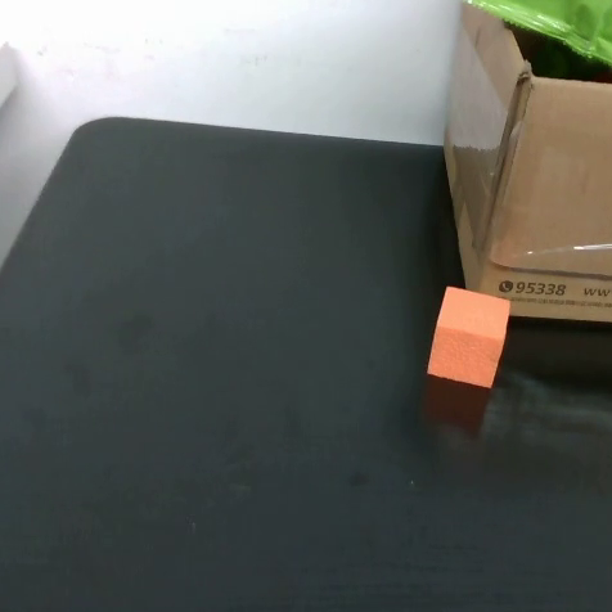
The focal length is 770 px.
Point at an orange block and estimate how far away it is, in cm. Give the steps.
Position in the image: (471, 328)
Edges: (449, 423), (480, 293)
Apparent span = √((480 − 449)² + (423 − 293)²) = 134 px
Physical span ≈ 7.2 cm
Depth = focal length × physical span / apparent span = 770 × 7.2 / 134 = 41.4 cm
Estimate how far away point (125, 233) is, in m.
0.47
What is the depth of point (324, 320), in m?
0.43
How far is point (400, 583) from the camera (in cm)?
31.9
